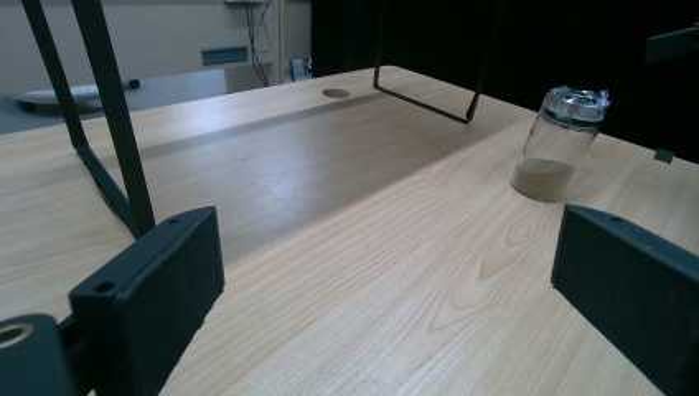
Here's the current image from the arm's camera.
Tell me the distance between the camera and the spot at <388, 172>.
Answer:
Around 0.488 m
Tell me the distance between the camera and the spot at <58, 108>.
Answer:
Around 1.911 m
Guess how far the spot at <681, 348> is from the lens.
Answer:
Around 0.065 m
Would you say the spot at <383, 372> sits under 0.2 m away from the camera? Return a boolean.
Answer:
False
